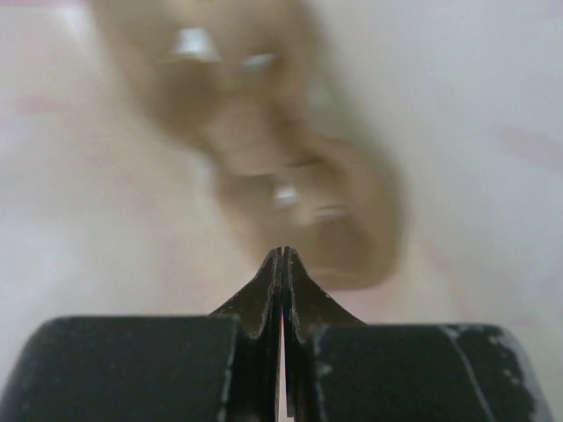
Query: Which is farther away in this picture, the spot at pixel x=471, y=38 or the spot at pixel x=521, y=251?
Result: It would be the spot at pixel x=521, y=251.
Query: how far away is the spot at pixel x=474, y=157 from the camera in this shot
Measure in inches.
Result: 8.8in or so.
Query: Estimate the camera's range to the spot at pixel x=461, y=320. Measure in inches.
Result: Roughly 10.6in.
Query: What's the camera's distance to the spot at pixel x=541, y=251 (inches)?
Result: Roughly 9.1in from the viewpoint.
